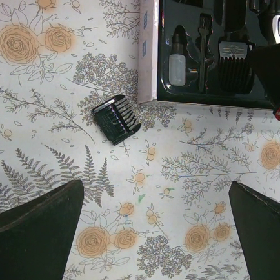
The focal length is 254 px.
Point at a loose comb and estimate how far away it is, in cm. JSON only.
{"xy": [117, 118], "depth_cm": 29.5}
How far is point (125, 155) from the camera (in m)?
0.314
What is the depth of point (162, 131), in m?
0.327
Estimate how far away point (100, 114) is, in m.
0.289
